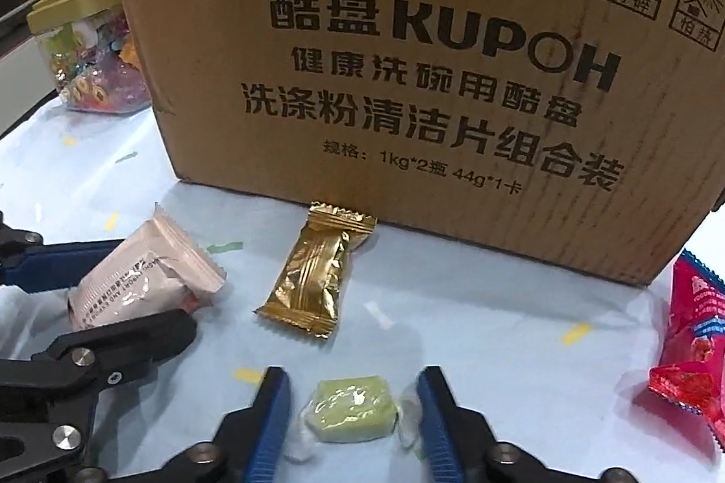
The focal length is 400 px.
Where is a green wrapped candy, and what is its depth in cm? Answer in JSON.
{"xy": [352, 409], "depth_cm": 11.5}
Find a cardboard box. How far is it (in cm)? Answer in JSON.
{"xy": [445, 50], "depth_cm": 9.9}
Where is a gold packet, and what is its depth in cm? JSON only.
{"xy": [315, 278], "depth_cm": 14.5}
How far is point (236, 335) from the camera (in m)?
0.138
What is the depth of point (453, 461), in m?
0.075
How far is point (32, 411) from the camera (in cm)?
7.4
